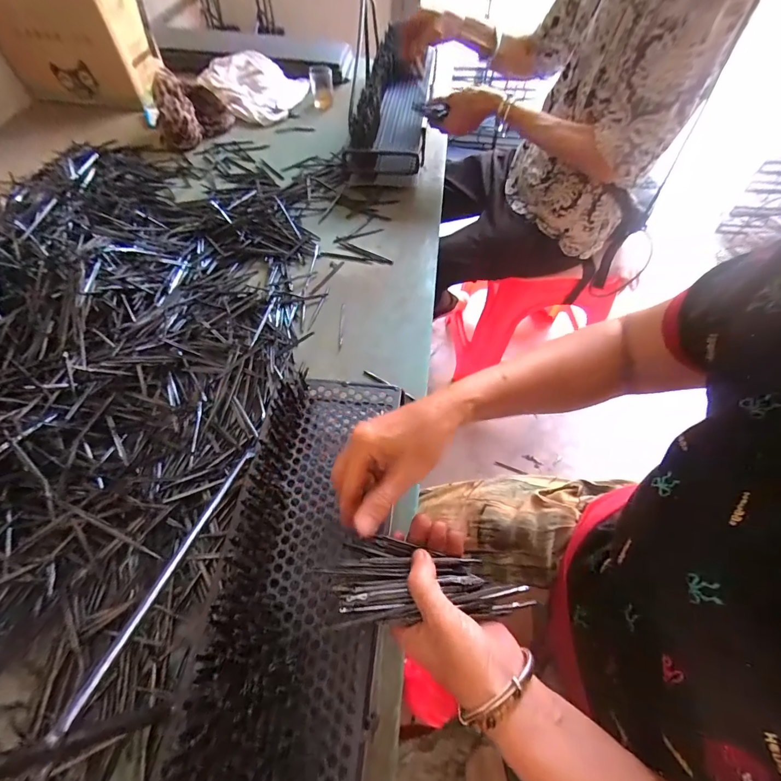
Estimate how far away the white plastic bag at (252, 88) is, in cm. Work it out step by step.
Opposite edges: (209, 62), (293, 109)
Physical span: about 24.5 cm
Apparent span = sqrt((293 - 209)^2 + (109 - 62)^2) = 96 px
Focal length: about 380 px
Depth = focal length * physical span / apparent span = 380 * 24.5 / 96 = 97.0 cm
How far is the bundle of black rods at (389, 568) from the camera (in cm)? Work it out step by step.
Opposite edges: (331, 592), (529, 587)
Physical span: about 15.9 cm
Apparent span = sqrt((529 - 331)^2 + (592 - 587)^2) = 198 px
Depth = focal length * physical span / apparent span = 380 * 15.9 / 198 = 30.5 cm
